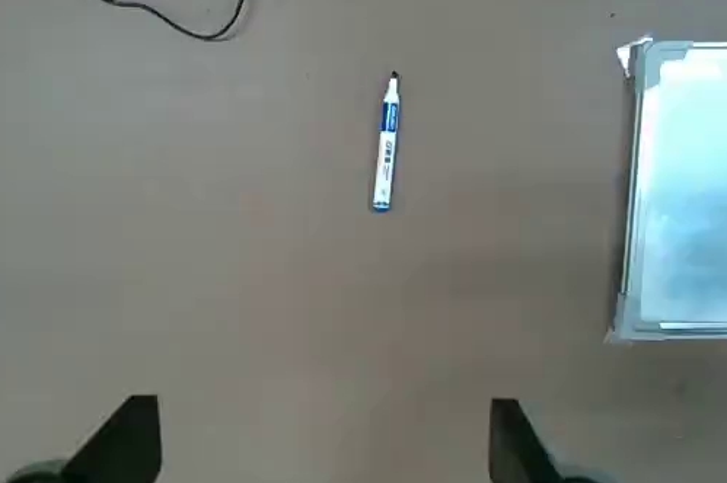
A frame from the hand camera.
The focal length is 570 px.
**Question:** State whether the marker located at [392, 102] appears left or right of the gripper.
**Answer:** right

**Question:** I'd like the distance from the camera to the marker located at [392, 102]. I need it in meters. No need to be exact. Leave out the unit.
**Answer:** 0.55

